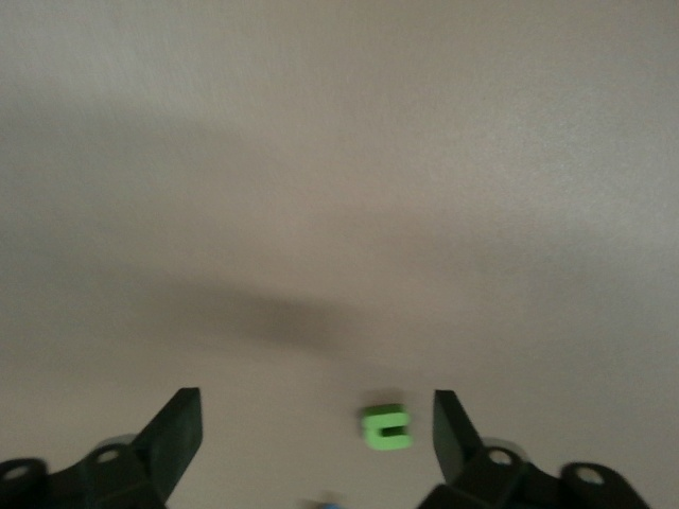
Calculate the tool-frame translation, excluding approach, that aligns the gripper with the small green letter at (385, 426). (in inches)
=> Shift 1.3 in to the right and 1.3 in down.
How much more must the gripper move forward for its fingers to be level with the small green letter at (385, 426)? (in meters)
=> 0.056 m or so.
